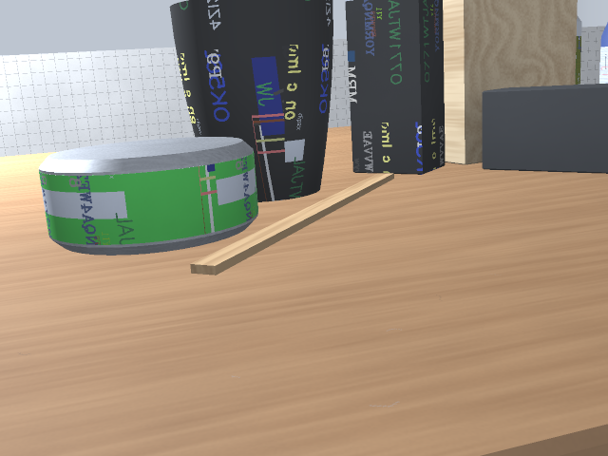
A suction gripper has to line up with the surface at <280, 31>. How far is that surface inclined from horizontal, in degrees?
86
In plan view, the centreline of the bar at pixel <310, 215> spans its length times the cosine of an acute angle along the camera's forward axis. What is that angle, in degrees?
26
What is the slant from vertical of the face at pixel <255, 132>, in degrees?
9
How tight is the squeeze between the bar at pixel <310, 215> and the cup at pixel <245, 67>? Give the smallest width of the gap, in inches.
0.7
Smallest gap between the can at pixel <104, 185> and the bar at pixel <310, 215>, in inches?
0.3
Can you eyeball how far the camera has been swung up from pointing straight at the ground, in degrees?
77
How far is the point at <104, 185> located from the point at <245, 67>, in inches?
4.0
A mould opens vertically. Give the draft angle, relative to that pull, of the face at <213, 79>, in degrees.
6
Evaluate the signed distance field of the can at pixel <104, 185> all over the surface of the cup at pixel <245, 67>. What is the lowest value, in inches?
0.5
